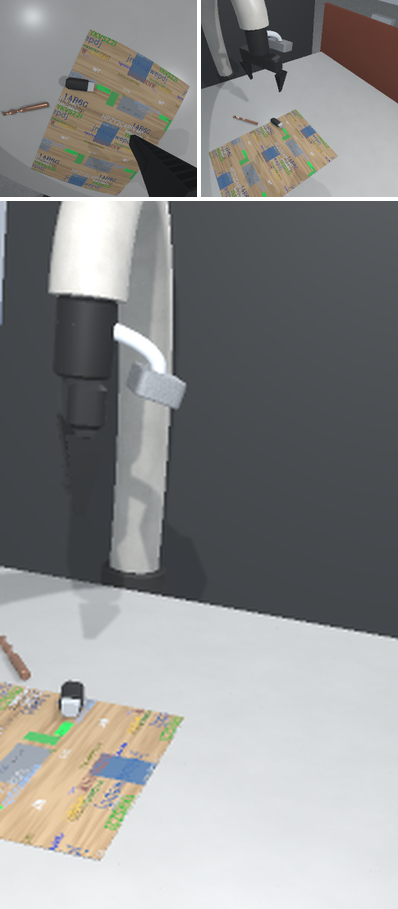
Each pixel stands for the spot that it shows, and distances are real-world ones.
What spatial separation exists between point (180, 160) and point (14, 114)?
32.2cm

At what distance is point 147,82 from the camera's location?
1.016 feet

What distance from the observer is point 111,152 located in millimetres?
344

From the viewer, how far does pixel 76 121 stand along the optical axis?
316 millimetres

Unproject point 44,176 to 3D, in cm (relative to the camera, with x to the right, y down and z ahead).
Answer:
(-13.7, 20.3, 34.8)

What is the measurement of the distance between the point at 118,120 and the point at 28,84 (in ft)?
0.660

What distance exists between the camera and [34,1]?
9.60 inches

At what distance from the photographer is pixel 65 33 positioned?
0.269 meters

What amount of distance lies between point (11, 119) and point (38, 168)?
0.472ft

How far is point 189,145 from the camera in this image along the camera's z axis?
1.212ft

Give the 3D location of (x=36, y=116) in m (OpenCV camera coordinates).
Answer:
(-0.129, 0.039, 0.305)

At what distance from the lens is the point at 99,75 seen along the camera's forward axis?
11.66 inches

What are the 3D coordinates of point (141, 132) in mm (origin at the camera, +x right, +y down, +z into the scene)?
(101, 77, 339)

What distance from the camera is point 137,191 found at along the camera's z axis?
395mm

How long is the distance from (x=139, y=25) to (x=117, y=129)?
0.728 ft

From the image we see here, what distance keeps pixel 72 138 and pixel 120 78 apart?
163 mm

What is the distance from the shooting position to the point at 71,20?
264 mm
